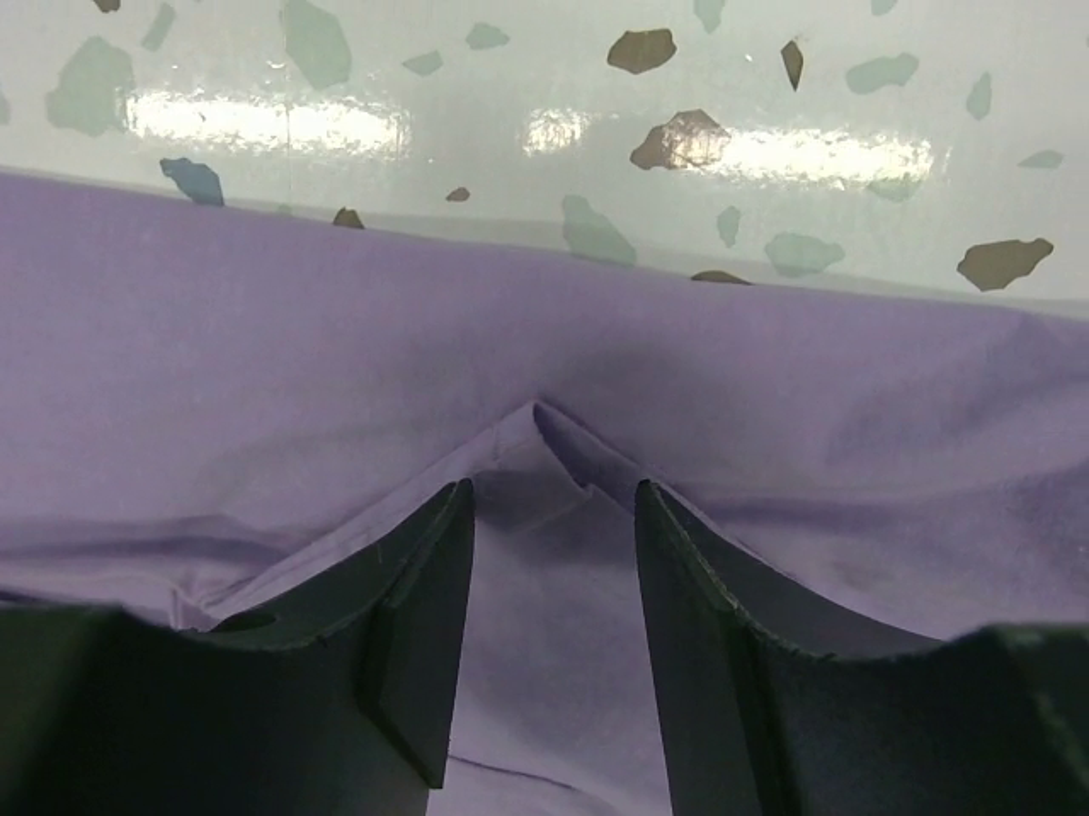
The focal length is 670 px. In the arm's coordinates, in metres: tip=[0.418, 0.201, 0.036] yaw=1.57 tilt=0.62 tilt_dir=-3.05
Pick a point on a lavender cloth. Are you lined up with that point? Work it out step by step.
Lavender cloth: at (240, 390)
Where the gripper would land if lowered straight down: (556, 476)
Offset right in the image ≈ -0.079 m
Offset up in the image ≈ 0.020 m
Image right, in the arm's axes = (cos(yaw), sin(yaw)) = (cos(1.57), sin(1.57)) = (0.001, 1.000)
Image up, in the arm's axes = (-sin(yaw), cos(yaw)) = (-1.000, 0.001)
Move = offset right × image right + offset up × image up = -0.079 × (0.001, 1.000) + 0.020 × (-1.000, 0.001) = (-0.020, -0.079) m
Target = tip + move = (0.418, 0.201) + (-0.020, -0.079) = (0.398, 0.122) m
Distance to move = √((-0.020)² + (-0.079)²) = 0.081 m
Lined up (within 0.02 m)? 0.081 ≥ 0.02, so no
